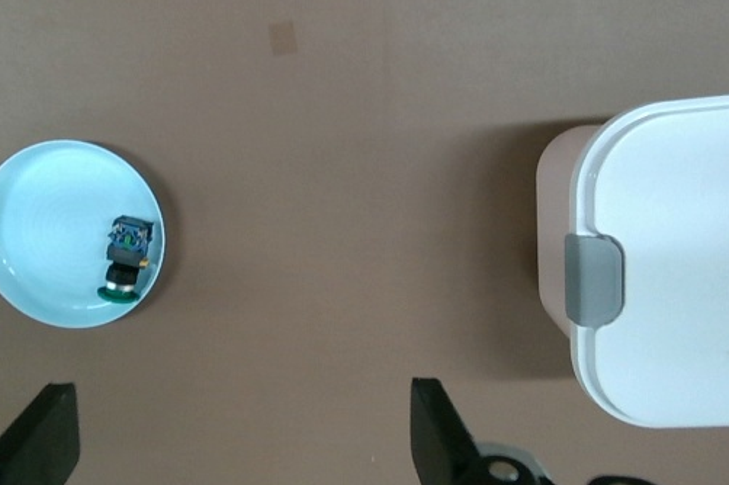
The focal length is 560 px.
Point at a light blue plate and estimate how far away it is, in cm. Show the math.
Pixel: (51, 201)
Edge pixels: (70, 141), (70, 327)
Apparent size = 327 − 141 = 186 px
Real size ≈ 18.3 cm
Depth = focal length × real size / apparent size = 560 × 18.3 / 186 = 55.1 cm
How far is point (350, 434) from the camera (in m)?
0.571
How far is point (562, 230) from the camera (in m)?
0.416
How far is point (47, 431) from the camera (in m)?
0.131
